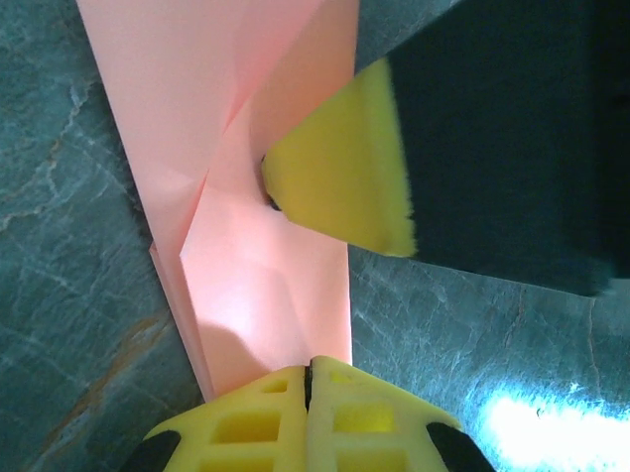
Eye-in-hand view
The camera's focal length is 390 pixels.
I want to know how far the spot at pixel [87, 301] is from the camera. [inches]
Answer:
2.9 in from the camera.
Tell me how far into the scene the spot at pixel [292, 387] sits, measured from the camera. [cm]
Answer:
I'd say 7.7 cm.
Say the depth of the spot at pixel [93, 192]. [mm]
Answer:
The depth is 77 mm.
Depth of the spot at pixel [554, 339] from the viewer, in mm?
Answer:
It's 169 mm away.
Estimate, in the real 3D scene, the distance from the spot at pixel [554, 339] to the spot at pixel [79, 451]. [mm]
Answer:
Estimated: 177 mm.
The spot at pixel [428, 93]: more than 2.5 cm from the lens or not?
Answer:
Yes
